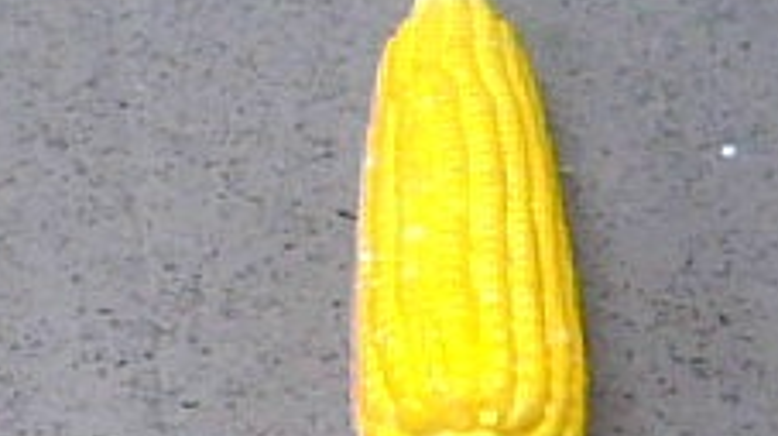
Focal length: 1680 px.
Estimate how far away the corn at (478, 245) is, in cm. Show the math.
Actual span ≈ 4.8 cm
Opposite edges: (358, 245), (570, 245)
Span in pixels = 570 - 358 = 212 px
Depth = focal length * actual span / span in pixels = 1680 * 4.8 / 212 = 38.0 cm
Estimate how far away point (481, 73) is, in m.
0.42
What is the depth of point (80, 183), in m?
0.46
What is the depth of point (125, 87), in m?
0.49
